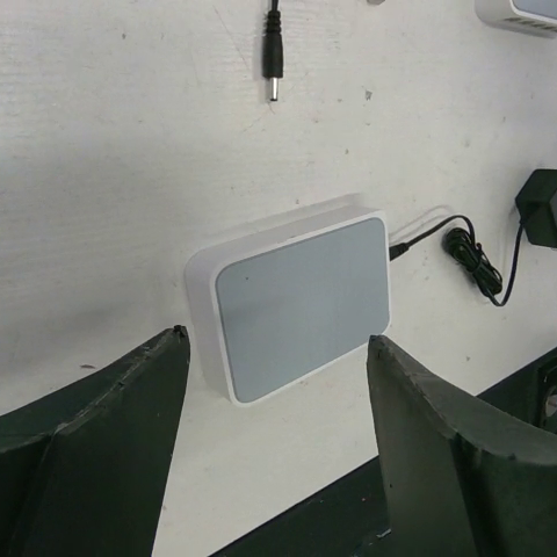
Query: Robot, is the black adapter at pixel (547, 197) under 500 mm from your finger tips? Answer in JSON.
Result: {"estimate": true}
